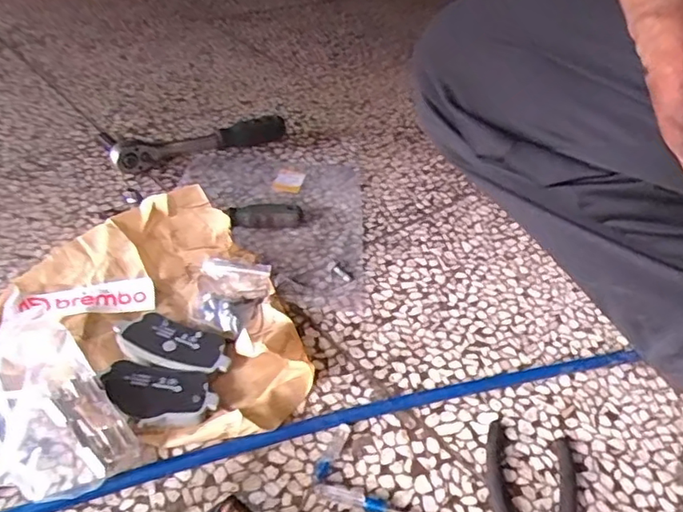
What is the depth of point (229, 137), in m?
0.778
